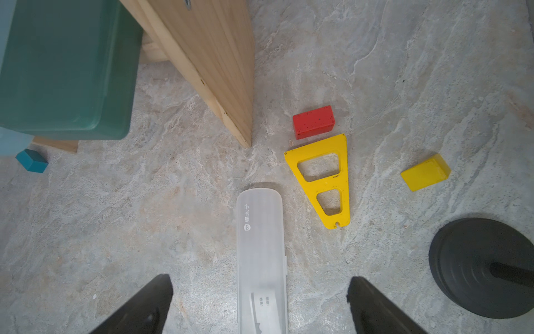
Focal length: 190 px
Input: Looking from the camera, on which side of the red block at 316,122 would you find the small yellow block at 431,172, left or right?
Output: right
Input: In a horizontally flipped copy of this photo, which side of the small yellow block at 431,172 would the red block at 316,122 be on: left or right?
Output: right
